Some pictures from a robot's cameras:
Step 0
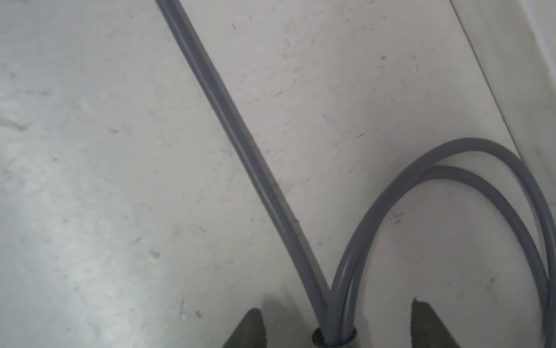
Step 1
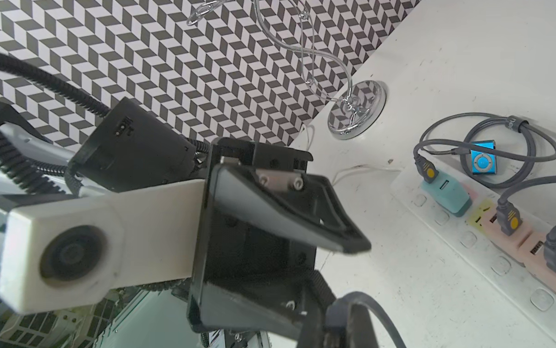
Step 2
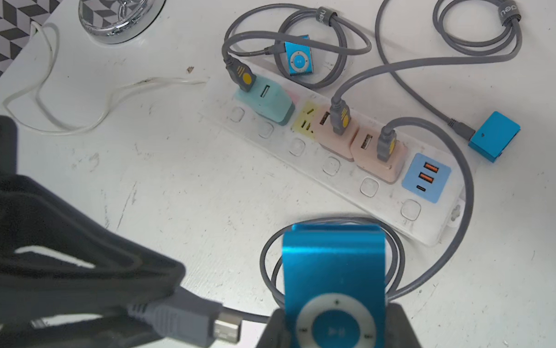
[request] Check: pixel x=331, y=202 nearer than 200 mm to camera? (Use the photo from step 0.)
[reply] Yes.
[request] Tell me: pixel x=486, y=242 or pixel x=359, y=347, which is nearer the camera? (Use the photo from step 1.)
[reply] Pixel x=359, y=347 is the nearer one.
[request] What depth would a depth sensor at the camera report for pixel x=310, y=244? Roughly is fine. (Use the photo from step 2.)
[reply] I'd say 91 mm.
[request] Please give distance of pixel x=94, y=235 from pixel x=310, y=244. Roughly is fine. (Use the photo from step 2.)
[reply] Best guess: 78 mm.
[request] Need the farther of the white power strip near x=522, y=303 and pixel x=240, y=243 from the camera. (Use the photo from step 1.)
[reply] The white power strip near x=522, y=303 is further away.
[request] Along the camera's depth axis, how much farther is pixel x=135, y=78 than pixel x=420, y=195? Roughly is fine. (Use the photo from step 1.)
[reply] Something like 280 mm.
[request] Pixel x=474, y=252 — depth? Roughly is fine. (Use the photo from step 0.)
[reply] The depth is 121 mm.
